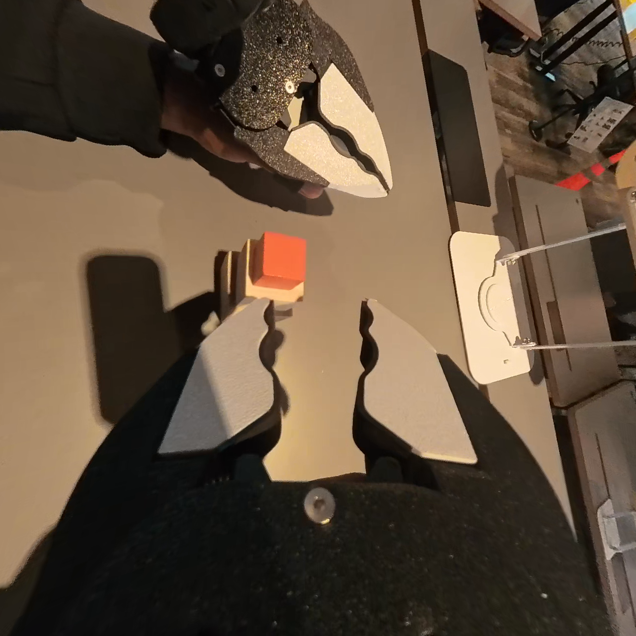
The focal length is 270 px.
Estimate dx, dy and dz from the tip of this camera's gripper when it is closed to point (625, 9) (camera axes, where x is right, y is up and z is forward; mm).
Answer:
(3138, 3131, 2576)

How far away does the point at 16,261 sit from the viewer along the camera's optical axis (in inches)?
7.28

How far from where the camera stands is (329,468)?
26.6 centimetres

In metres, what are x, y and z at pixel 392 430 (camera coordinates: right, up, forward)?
(0.018, -0.027, 0.065)

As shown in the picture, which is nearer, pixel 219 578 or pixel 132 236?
pixel 219 578

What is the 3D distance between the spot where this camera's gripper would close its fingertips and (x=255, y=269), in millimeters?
44

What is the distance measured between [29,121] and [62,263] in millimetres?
98

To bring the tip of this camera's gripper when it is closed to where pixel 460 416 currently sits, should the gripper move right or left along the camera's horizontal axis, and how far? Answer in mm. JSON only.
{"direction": "right", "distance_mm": 37}

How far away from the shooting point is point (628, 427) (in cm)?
148.0

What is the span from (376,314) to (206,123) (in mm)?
203

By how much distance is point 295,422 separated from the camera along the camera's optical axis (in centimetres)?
25.7

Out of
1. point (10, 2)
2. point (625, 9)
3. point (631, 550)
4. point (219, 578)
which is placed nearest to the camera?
point (219, 578)

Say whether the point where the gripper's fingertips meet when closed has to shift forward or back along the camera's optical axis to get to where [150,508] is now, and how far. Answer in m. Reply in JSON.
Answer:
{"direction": "back", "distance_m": 0.092}

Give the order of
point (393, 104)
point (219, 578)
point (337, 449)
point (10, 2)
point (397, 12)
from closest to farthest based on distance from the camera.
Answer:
point (219, 578), point (10, 2), point (337, 449), point (393, 104), point (397, 12)

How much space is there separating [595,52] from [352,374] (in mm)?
6563

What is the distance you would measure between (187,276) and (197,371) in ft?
0.580

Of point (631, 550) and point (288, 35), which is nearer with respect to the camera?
point (288, 35)

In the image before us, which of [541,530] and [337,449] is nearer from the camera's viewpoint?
[541,530]

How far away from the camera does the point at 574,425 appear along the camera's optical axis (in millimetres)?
1267

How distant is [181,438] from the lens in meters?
0.063

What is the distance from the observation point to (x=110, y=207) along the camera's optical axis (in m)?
0.213

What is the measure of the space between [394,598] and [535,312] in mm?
1678

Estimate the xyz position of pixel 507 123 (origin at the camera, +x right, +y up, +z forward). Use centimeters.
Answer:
(201.3, 207.3, 283.7)

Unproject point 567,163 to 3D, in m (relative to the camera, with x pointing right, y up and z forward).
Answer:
(3.181, 1.963, 3.396)

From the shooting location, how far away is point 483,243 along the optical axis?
42.1 centimetres

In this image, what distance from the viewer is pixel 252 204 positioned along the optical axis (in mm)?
266

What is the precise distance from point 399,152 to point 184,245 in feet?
1.034
